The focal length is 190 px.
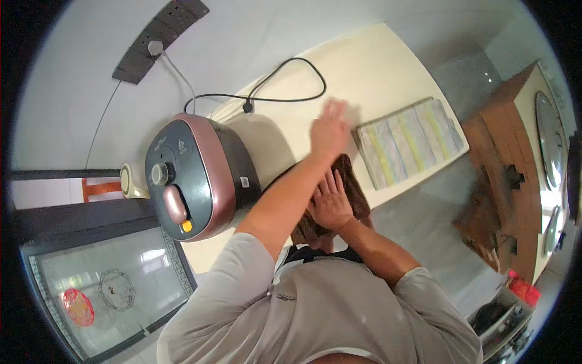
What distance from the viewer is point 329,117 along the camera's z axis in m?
0.440

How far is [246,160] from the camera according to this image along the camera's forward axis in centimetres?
53.6

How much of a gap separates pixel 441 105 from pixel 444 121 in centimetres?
5.0

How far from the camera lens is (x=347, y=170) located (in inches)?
19.81

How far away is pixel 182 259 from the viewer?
5.502ft

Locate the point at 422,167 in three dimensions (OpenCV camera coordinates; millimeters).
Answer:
(357, -30, 448)

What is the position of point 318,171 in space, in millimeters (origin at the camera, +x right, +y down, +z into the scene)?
(49, -14, 428)

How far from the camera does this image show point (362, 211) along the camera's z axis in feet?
1.648

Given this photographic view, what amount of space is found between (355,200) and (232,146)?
1.279 ft

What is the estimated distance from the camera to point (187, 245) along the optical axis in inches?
56.08

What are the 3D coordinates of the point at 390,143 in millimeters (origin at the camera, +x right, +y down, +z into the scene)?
(259, -97, 470)

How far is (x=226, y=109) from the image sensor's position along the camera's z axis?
2.035 ft

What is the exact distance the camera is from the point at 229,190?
15.22 inches

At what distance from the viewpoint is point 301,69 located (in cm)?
53.0
